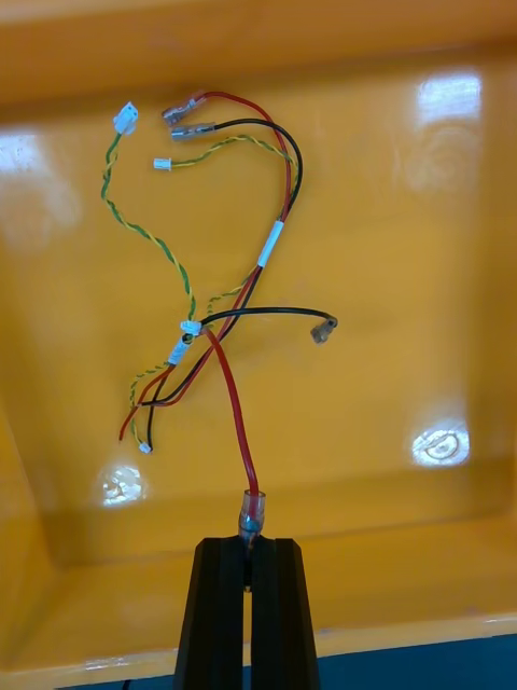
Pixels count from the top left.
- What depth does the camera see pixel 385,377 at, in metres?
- 0.243 m
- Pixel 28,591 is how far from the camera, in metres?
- 0.253 m
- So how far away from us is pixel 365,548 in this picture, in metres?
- 0.268 m
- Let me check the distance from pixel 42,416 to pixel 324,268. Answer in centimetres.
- 17.9 cm
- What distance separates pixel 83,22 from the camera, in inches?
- 5.4 in
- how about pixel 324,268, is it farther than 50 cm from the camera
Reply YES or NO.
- NO
